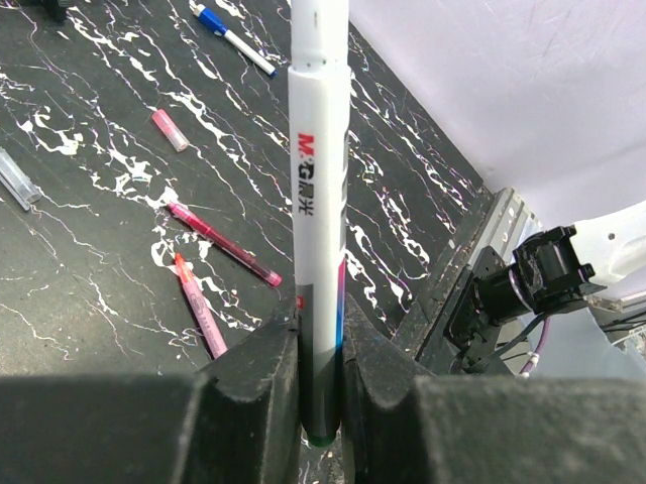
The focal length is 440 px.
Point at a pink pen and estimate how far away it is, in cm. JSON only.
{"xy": [182, 212], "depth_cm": 36.2}
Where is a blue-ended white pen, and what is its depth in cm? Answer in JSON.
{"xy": [318, 73], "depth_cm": 6.6}
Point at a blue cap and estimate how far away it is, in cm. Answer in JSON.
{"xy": [214, 20], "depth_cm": 48.7}
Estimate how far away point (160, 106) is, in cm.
40.4
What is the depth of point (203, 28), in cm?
48.6
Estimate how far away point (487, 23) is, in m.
0.652
